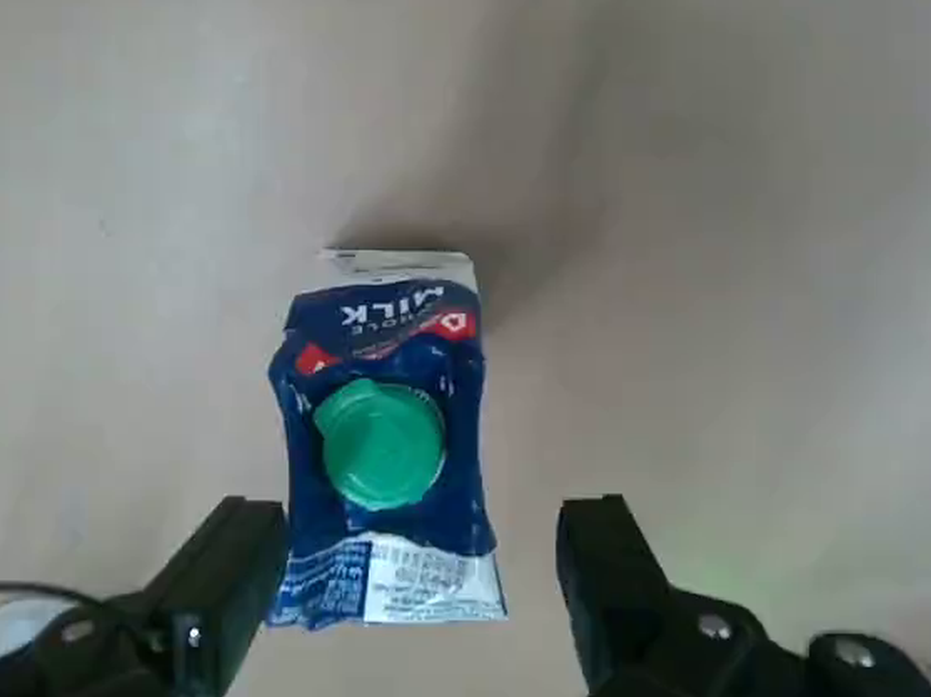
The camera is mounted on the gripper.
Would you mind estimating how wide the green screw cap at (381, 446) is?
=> 3.2 centimetres
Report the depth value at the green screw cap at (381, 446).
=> 16.8 centimetres
